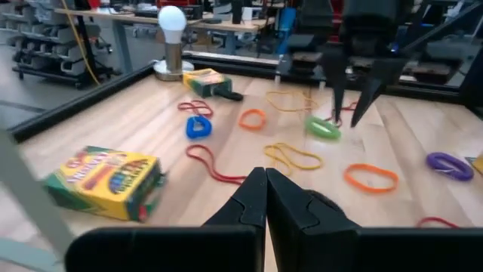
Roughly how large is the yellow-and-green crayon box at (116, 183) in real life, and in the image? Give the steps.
True size ~ 10.9 cm
Edge pixels: (55, 171), (158, 192)
Size in pixels = sqrt((158 - 55)**2 + (192 - 171)**2) = 105 px
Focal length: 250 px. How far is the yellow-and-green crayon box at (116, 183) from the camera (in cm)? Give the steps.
Depth = focal length * true size / size in pixels = 250 * 10.9 / 105 = 26.0 cm
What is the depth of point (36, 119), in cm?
37.0
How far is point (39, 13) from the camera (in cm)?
219.9
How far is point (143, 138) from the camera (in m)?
0.369
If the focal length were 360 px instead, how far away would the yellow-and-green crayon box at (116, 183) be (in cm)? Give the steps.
Depth = focal length * true size / size in pixels = 360 * 10.9 / 105 = 37.4 cm
